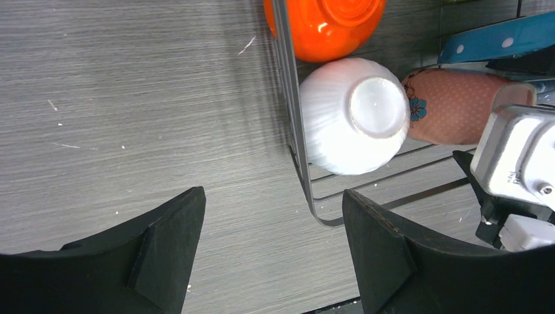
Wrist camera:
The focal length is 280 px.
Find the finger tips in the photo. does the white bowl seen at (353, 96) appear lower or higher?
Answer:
In the photo, the white bowl seen at (353, 96) appears higher than the finger tips.
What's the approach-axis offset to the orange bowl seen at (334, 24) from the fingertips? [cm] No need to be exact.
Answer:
14 cm forward.
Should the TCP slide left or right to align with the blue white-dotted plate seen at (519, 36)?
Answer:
From what I can see, right.
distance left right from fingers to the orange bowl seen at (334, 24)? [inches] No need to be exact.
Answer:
From here, 2 in right.
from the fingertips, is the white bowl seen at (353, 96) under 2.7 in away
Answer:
no
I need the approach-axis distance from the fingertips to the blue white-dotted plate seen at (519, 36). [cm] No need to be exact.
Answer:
About 14 cm, forward only.
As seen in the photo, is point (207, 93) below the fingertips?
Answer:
No.
